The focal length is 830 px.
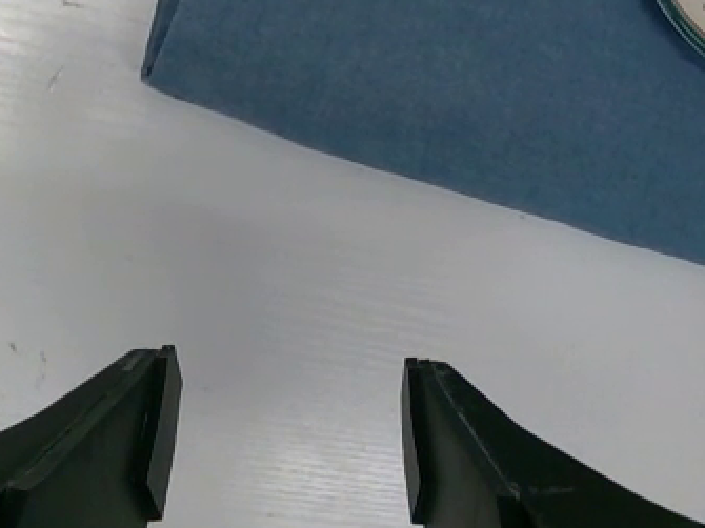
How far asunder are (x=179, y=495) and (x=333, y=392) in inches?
3.00

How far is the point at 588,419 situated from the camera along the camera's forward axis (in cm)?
39.8

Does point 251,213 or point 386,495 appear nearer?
point 251,213

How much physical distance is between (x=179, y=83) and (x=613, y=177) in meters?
0.192

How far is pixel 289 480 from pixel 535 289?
0.450ft

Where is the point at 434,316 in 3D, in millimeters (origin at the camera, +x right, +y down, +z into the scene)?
(35, 23, 357)

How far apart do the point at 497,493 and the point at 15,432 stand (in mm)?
60

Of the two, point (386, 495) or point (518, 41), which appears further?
point (386, 495)

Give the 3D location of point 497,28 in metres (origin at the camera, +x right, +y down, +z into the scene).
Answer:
(0.057, -0.093, 0.332)

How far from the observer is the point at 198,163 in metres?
0.309

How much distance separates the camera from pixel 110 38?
0.289 metres

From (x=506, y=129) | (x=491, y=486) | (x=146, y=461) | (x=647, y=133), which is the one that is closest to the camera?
(x=491, y=486)

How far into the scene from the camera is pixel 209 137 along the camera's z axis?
308 mm

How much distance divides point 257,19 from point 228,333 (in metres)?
0.120

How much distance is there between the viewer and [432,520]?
0.406ft

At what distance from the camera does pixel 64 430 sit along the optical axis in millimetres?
103

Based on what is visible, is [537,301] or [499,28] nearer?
[499,28]

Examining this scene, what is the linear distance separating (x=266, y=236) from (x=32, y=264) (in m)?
0.088

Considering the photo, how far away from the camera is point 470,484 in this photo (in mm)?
95

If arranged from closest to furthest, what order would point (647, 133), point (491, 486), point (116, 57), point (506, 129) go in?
point (491, 486) → point (116, 57) → point (506, 129) → point (647, 133)

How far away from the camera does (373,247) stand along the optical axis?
34.0 centimetres

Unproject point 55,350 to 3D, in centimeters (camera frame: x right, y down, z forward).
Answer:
(-11.1, 3.2, 30.5)

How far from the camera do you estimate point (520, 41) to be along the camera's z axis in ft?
1.104
